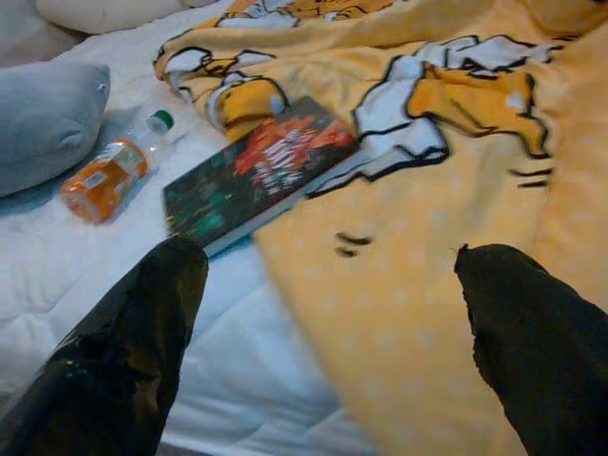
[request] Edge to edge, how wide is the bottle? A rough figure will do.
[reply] 2 inches
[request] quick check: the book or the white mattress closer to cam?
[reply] the white mattress
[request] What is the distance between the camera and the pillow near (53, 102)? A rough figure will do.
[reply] 18 inches
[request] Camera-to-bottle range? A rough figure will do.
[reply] 16 inches
